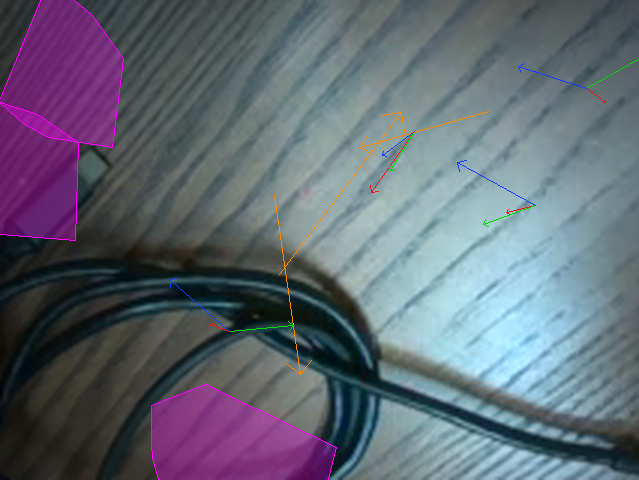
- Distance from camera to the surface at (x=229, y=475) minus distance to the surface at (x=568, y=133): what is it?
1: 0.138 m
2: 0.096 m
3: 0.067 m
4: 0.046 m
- 4: 0.046 m
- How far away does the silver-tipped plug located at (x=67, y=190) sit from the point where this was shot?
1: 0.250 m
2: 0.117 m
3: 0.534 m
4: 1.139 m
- 1: 0.250 m
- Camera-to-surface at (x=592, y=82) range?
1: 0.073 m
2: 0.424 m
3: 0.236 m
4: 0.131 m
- 3: 0.236 m
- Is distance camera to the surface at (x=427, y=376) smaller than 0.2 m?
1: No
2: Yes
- 1: No
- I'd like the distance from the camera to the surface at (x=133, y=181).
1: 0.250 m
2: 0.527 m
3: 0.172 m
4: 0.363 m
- 1: 0.250 m
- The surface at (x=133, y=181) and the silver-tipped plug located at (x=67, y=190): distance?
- 0.018 m
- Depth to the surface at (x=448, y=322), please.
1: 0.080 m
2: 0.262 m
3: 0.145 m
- 2: 0.262 m
